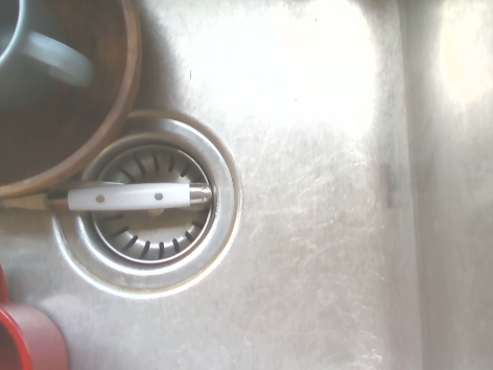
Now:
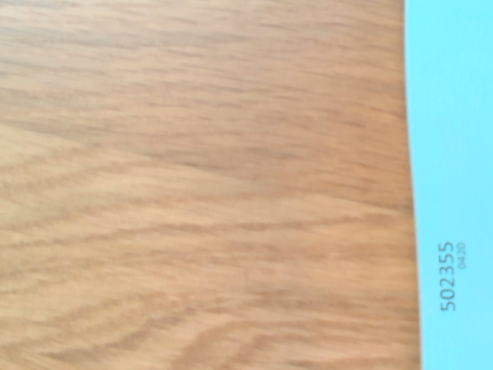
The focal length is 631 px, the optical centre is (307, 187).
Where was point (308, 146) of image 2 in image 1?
out of view
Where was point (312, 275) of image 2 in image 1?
out of view
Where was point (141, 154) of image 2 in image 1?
out of view
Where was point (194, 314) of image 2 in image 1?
out of view
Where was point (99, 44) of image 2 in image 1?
out of view
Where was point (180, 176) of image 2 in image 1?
out of view
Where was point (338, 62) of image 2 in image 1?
out of view
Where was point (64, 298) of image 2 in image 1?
out of view
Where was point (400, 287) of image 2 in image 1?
out of view
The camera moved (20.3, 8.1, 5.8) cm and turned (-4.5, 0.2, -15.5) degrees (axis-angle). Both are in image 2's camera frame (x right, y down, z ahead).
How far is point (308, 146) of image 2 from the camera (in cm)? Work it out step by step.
Match in image 1: out of view, so can't triangulate
Depth by eye: about 13.7 cm
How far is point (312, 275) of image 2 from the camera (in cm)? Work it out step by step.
Match in image 1: out of view, so can't triangulate
Depth by eye: about 13.7 cm
